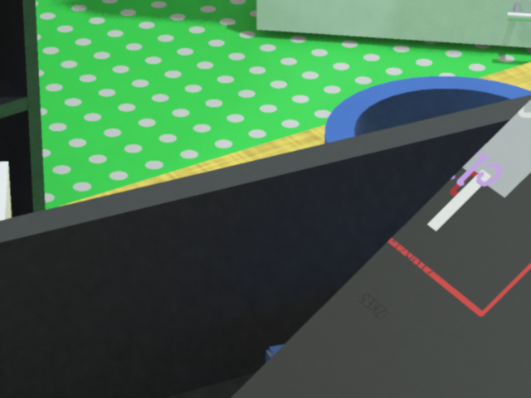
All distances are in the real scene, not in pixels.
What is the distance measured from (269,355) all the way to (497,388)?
0.194 m

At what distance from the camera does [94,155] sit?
7.416ft

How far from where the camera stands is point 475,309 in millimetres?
507

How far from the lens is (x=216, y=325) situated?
2.235 ft

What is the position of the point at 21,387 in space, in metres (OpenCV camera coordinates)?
(-0.075, 0.058, 0.656)

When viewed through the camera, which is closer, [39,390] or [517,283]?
[517,283]

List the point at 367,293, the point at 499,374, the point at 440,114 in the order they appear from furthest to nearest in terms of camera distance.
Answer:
the point at 440,114
the point at 367,293
the point at 499,374

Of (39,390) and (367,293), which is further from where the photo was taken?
(39,390)

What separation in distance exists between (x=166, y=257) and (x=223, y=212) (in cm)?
2.3

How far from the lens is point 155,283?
662 mm

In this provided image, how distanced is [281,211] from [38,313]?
0.084 metres

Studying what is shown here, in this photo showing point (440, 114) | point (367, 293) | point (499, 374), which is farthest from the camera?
point (440, 114)

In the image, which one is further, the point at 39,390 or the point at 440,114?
the point at 440,114

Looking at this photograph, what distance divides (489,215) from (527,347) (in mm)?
46

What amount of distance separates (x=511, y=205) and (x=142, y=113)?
6.030 feet

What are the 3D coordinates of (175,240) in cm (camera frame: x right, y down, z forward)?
(-2.8, 1.3, 65.8)

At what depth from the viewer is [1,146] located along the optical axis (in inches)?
79.15

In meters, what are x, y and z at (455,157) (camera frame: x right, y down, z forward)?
(0.062, -0.013, 0.697)

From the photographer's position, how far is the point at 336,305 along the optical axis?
21.09 inches

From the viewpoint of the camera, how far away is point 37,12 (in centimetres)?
257.8

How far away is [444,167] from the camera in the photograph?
69.6 centimetres

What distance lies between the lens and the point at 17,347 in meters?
0.648

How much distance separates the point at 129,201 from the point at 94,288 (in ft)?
0.095
